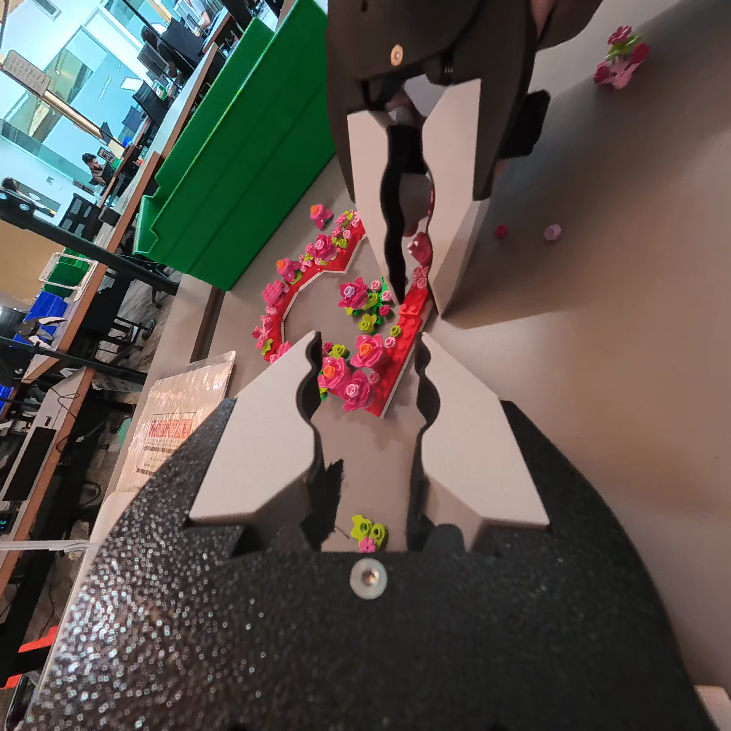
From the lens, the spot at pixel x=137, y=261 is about 152 centimeters away.
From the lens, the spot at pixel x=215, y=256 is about 36 centimeters away.
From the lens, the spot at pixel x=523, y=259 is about 17 centimeters away.
